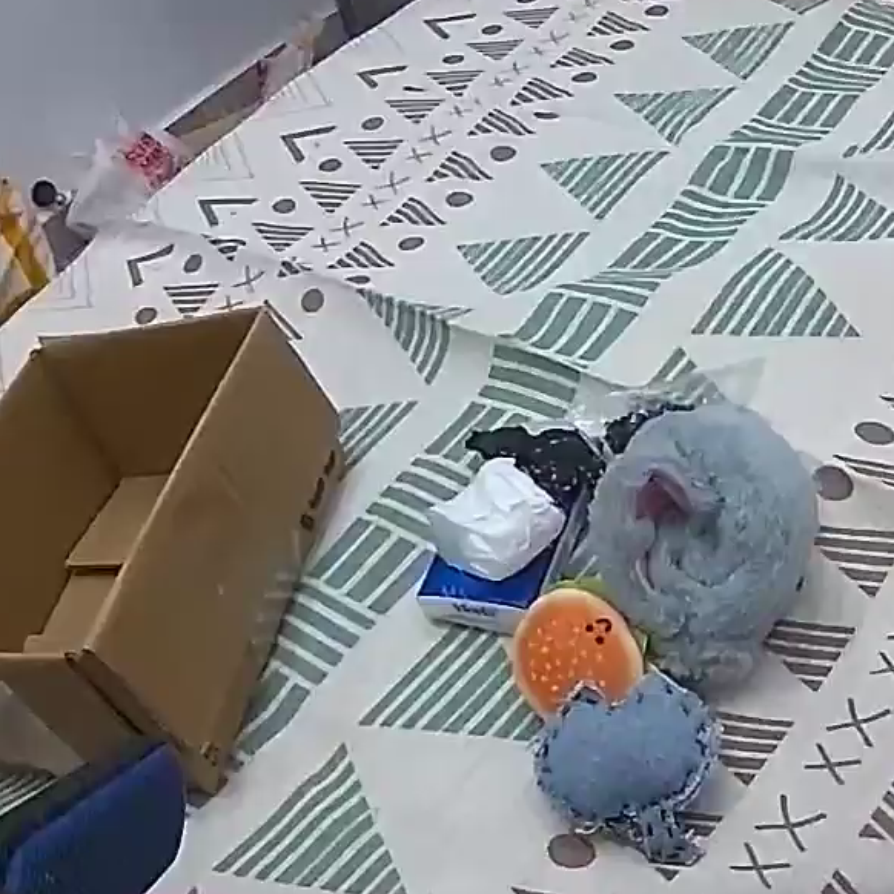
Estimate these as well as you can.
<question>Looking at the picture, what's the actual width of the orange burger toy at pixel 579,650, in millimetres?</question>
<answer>48 mm.</answer>
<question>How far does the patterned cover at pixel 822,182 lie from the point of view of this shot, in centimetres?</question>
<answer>60.9 cm.</answer>
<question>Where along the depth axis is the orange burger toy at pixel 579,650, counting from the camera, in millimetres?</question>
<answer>406 mm.</answer>
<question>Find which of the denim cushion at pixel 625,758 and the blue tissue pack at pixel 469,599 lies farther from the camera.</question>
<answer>The blue tissue pack.</answer>
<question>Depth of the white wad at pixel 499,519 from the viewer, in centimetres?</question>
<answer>43.4 cm.</answer>
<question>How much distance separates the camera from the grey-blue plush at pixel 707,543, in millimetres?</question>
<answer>399 mm.</answer>
